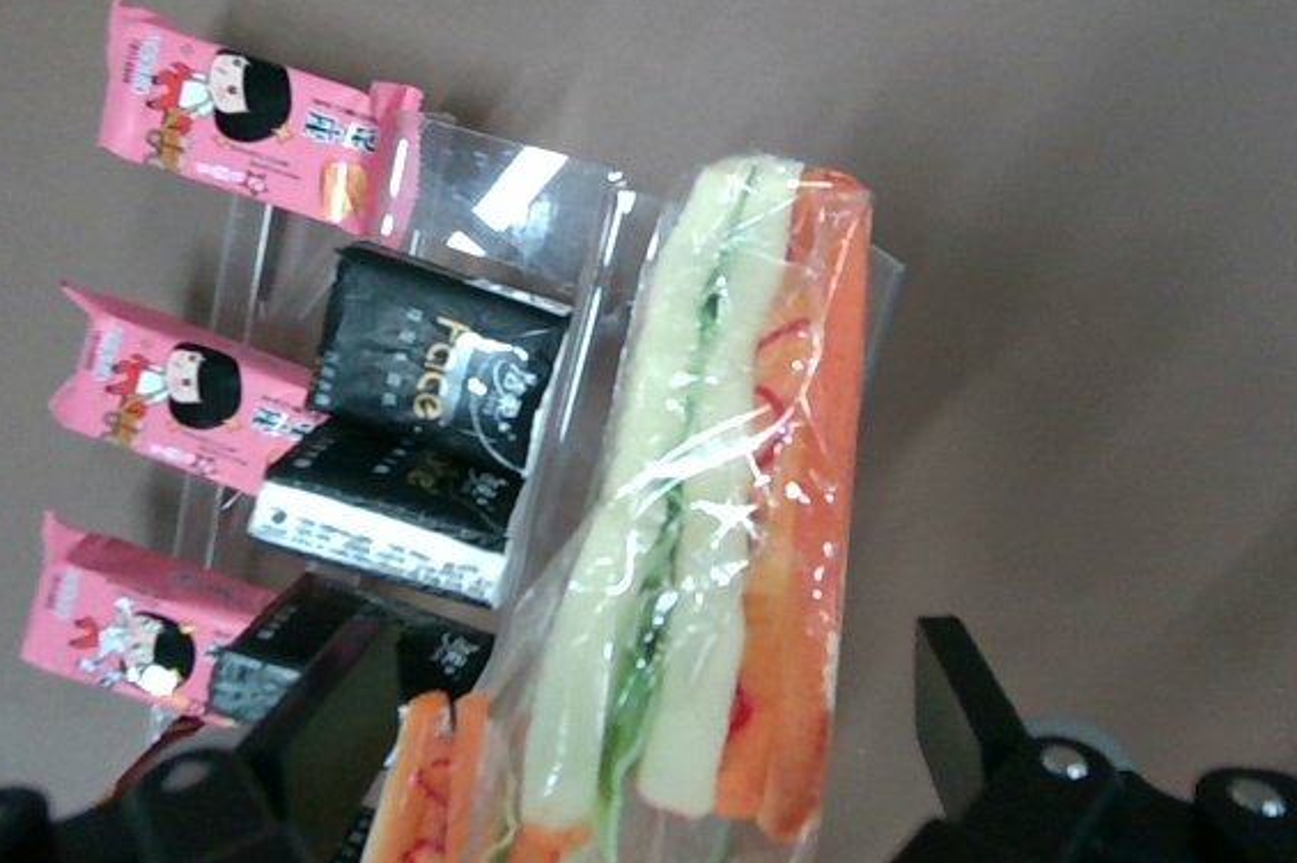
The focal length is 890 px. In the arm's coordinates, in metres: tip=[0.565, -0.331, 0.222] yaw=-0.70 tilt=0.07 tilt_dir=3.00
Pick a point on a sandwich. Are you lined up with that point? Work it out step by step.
Sandwich: at (721, 485)
Where the gripper would land: (663, 626)
Error right in the picture ≈ 0.010 m
Error up in the picture ≈ 0.020 m
Picture right, in the arm's axes = (cos(yaw), sin(yaw)) = (cos(-0.70), sin(-0.70)) = (0.765, -0.644)
Picture up, in the arm's axes = (-sin(yaw), cos(yaw)) = (0.644, 0.765)
Move = error right * picture right + error up * picture up = 0.010 * (0.765, -0.644) + 0.020 * (0.644, 0.765) = (0.021, 0.009) m
Target = tip + move = (0.565, -0.331) + (0.021, 0.009) = (0.586, -0.322) m
Distance to move = sqrt(0.021^2 + 0.009^2) = 0.023 m
Lined up (within 0.02 m)? 0.023 >= 0.02, so no
